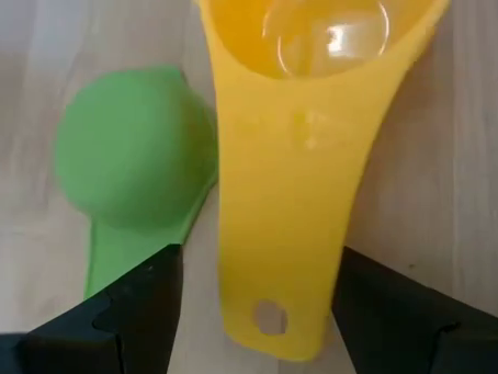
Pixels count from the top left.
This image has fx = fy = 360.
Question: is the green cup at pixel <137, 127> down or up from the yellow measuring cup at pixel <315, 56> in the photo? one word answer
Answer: Down.

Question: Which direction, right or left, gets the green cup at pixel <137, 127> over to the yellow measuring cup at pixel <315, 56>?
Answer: Right.

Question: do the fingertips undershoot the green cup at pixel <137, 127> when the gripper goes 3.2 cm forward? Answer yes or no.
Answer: No.

